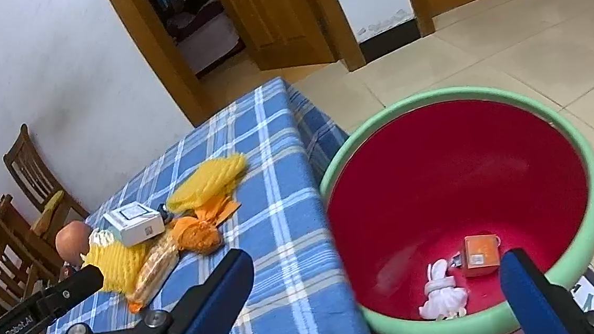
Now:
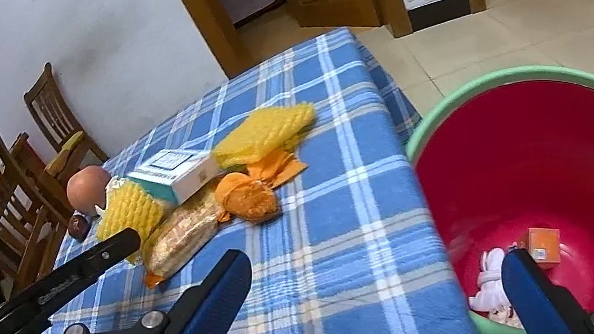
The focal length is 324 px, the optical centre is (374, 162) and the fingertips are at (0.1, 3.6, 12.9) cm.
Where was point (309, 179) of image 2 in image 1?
[243, 215]
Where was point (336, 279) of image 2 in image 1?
[260, 290]
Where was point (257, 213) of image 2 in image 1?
[205, 245]
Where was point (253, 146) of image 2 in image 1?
[195, 194]
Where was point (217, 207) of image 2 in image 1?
[175, 243]
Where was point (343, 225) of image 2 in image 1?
[265, 248]
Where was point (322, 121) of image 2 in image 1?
[253, 166]
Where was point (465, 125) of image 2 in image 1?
[380, 153]
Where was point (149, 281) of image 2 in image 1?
[132, 307]
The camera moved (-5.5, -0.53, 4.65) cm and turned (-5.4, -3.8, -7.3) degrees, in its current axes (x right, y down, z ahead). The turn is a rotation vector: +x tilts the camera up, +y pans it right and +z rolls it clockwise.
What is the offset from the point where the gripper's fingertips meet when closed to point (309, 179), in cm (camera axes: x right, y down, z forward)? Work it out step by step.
Match in image 1: (243, 215)
Lens distortion: too large to triangulate
Estimated depth ≈ 23.3 cm
Right of the camera = (x - centre x) · depth / focal length = (309 - 374) · 23.3 / 324 = -4.7 cm
Down from the camera = (y - centre y) · depth / focal length = (179 - 162) · 23.3 / 324 = 1.2 cm
Offset = (right, down, depth) - fingertips = (-4.7, 1.2, 23.3) - (0.1, 3.6, 12.9) = (-4.8, -2.4, 10.4) cm
Would the fingertips close on that exact spot? no
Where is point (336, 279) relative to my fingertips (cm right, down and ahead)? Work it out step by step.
Match in image 1: (260, 290)
Lens distortion: too large to triangulate
Estimated depth ≈ 17.1 cm
Right of the camera ≈ -2.1 cm
Down from the camera ≈ 6.5 cm
Offset = (right, down, depth) - fingertips = (-2.1, 6.5, 17.1) - (0.1, 3.6, 12.9) = (-2.2, 2.9, 4.2) cm
Would the fingertips close on that exact spot? no
